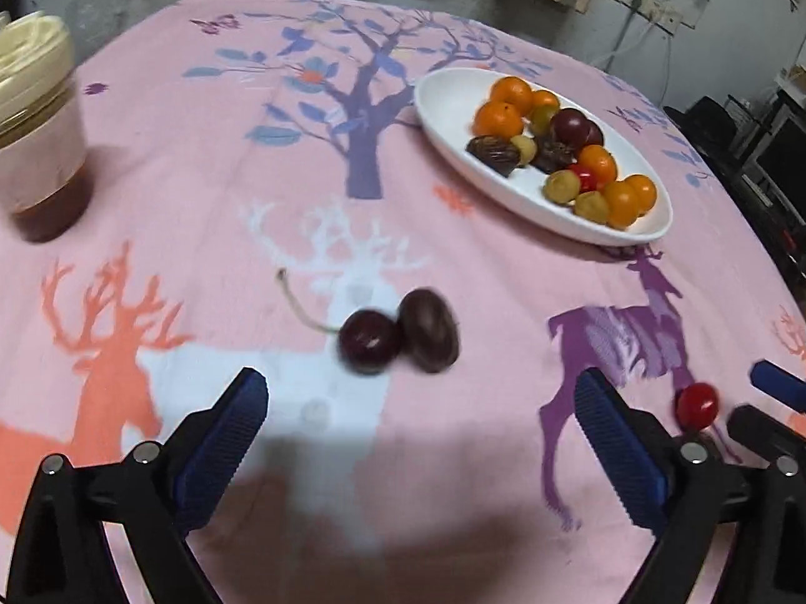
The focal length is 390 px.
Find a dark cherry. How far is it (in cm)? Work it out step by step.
Pixel: (370, 342)
Endpoints: (345, 364), (392, 317)
Size in the image = sqrt((392 - 345)**2 + (364 - 317)**2) = 66 px
Actual size ~ 2.9 cm
Distance from the camera = focal length * actual size / size in the image = 390 * 2.9 / 66 = 17.1 cm
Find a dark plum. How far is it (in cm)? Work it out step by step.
Pixel: (429, 330)
Endpoints: (421, 288), (435, 374)
Size in the image = sqrt((435 - 421)**2 + (374 - 288)**2) = 87 px
Actual size ~ 3.9 cm
Distance from the camera = focal length * actual size / size in the image = 390 * 3.9 / 87 = 17.5 cm
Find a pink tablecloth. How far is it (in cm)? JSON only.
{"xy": [175, 205], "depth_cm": 19.1}
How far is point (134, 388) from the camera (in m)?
0.126
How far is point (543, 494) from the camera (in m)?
0.149
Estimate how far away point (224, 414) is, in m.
0.081
